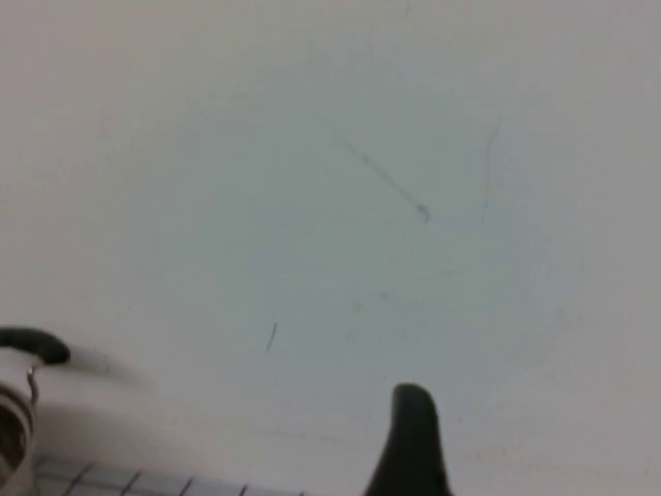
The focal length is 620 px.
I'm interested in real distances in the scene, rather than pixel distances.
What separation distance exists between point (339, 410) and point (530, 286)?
0.560ft

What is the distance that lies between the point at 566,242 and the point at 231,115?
0.221 meters

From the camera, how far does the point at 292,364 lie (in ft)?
1.533

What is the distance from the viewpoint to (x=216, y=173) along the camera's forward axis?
0.419 metres

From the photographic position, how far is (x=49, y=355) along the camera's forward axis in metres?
0.505

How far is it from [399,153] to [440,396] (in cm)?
17.7

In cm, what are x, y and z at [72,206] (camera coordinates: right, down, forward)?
(-18.6, -4.0, 45.9)

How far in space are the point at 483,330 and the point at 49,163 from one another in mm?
326

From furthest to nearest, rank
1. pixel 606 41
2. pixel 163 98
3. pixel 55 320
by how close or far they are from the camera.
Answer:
pixel 55 320, pixel 163 98, pixel 606 41

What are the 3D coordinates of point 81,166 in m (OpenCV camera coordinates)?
(-0.174, -0.067, 0.444)

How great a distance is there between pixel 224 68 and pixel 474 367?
257mm

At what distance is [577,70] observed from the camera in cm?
34.0

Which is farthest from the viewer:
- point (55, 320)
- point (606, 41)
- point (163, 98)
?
point (55, 320)

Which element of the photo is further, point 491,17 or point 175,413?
point 175,413

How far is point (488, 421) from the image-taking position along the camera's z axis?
445mm

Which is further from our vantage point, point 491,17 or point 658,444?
point 658,444

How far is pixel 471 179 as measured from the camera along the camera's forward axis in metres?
0.378

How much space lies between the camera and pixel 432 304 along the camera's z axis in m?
0.422

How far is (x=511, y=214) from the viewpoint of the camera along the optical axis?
0.381 meters

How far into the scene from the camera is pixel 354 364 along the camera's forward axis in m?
0.454

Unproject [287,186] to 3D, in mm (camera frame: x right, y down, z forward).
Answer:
(-27, -49, 410)

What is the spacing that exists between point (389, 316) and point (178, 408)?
0.197 meters

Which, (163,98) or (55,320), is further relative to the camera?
(55,320)
